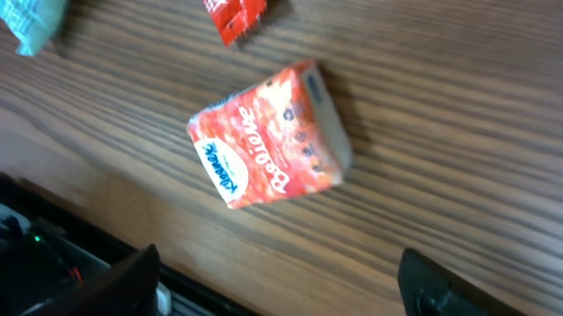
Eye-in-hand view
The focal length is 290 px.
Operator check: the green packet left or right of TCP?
left
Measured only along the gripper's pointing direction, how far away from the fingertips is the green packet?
around 0.109 m
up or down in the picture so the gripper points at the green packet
up
